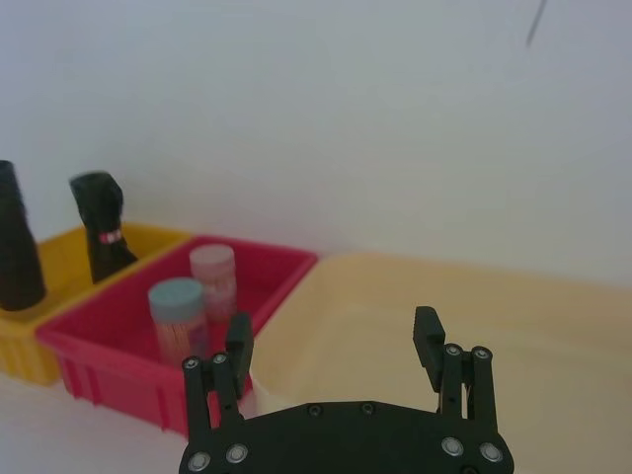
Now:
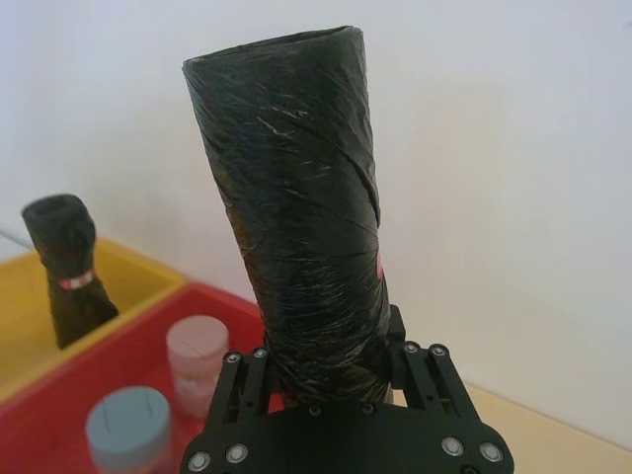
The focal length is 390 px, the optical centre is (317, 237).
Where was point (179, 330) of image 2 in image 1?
[197, 253]
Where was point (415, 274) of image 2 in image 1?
[360, 183]
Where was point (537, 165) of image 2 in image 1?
[418, 86]
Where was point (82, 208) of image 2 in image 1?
[112, 178]
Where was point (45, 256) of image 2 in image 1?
[89, 215]
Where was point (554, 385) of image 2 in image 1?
[467, 241]
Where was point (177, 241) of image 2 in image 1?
[181, 207]
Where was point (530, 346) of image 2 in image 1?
[445, 216]
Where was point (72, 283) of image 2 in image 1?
[108, 237]
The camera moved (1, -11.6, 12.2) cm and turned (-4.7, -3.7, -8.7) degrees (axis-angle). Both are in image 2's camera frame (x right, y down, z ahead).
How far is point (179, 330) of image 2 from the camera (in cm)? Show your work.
Same point in image 1: (197, 253)
Lens distortion: small
Corrected for the turn = (197, 253) rotated by (4.7, 3.7, 8.7) degrees = (225, 205)
Shift in y = 205 − 330 = -125 px
Pixels from centre = 205 − 237 = -32 px
Depth = (focal length × move down − pixels from centre × move ahead) / shift = (390 × (-11.6) − (-32) × 12.2) / (-125) = (-4524 − (-390.4)) / (-125) = -4133.6 / (-125) = 33.1 cm
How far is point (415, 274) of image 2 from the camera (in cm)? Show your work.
Same point in image 1: (360, 183)
Lens distortion: small
Corrected for the turn = (360, 183) rotated by (4.7, 3.7, 8.7) degrees = (397, 159)
Shift in y = 159 − 274 = -115 px
Pixels from centre = 159 − 237 = -78 px
Depth = (focal length × move down − pixels from centre × move ahead) / shift = (390 × (-11.6) − (-78) × 12.2) / (-115) = (-4524 − (-951.6)) / (-115) = -3572.4 / (-115) = 31.1 cm
